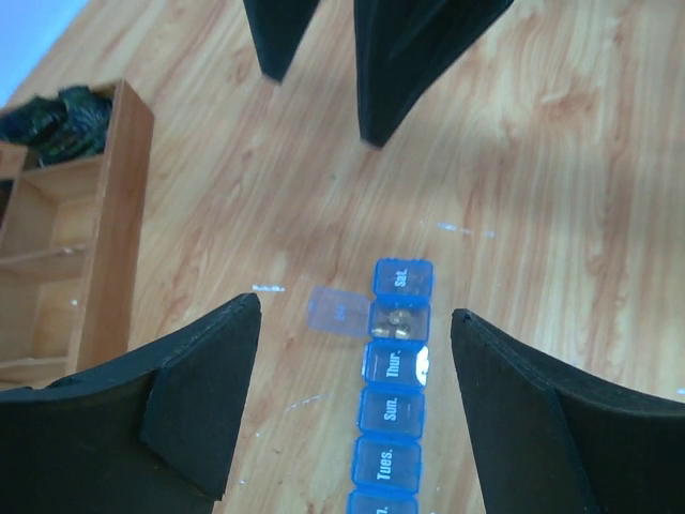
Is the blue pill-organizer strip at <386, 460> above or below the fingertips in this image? below
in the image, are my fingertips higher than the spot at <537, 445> yes
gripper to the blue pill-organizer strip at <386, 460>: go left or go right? right
